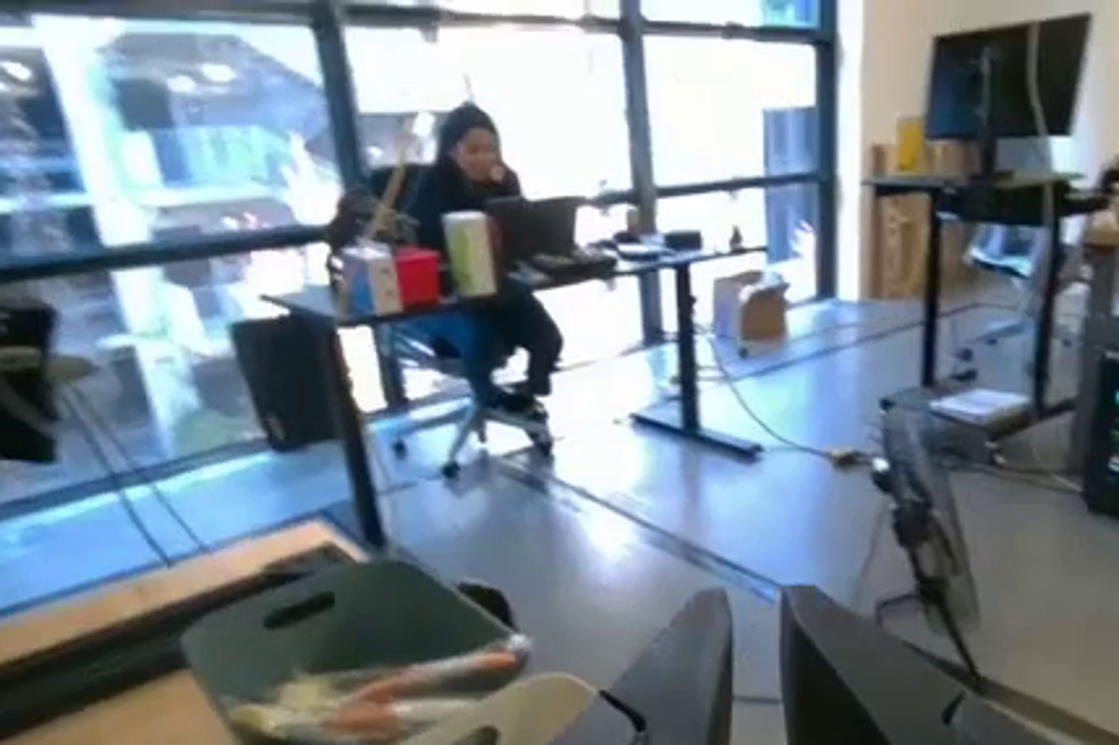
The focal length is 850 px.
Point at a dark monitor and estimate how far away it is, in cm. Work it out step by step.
Position in the image: (979, 103)
Edge pixels: (932, 81), (1078, 74)
Size in the image = sqrt((1078 - 932)^2 + (81 - 74)^2) = 146 px
Actual size ≈ 48.4 cm
Distance = focal length * actual size / size in the image = 850 * 48.4 / 146 = 281.8 cm
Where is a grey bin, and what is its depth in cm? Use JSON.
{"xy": [369, 615], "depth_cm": 57.4}
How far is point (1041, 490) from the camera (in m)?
2.85
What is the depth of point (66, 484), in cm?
316.2
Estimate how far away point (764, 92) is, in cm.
483.0
